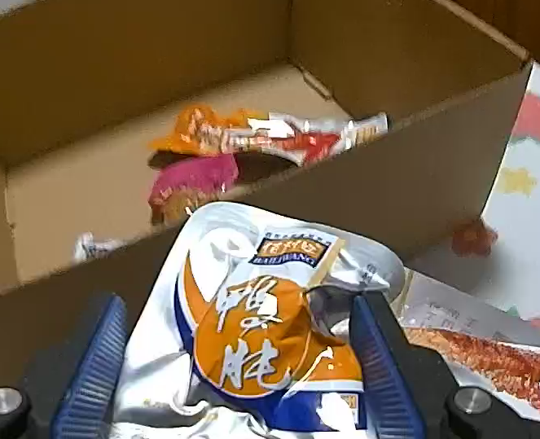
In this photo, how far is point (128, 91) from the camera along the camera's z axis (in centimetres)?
37.6

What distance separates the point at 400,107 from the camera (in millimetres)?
319

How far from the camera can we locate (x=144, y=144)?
0.37 m

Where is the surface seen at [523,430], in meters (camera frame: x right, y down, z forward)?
(0.043, 0.036, 0.071)

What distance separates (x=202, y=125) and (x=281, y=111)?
0.07 meters

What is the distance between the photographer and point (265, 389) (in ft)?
0.34

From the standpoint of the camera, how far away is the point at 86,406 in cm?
8.7

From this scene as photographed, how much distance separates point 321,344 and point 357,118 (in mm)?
281

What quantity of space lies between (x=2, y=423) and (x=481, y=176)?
0.26 m

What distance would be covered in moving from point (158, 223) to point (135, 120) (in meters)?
0.12

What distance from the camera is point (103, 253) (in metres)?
0.16

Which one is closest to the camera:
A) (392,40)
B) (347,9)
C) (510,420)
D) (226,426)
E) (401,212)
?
(510,420)

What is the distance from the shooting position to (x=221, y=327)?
0.11 metres

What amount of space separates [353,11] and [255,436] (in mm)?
300

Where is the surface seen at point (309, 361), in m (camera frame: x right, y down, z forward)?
(0.009, 0.032, 0.109)

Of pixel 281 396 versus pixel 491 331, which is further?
pixel 491 331

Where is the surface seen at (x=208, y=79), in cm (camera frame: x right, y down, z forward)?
(-5.1, -11.6, 40.4)

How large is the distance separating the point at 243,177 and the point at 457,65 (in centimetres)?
14.5

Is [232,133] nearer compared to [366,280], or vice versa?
[366,280]

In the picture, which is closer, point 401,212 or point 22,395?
point 22,395

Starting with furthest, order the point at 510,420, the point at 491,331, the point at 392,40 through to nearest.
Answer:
the point at 392,40
the point at 491,331
the point at 510,420

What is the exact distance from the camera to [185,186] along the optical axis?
30.6 centimetres

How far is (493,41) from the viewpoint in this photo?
22.8 centimetres
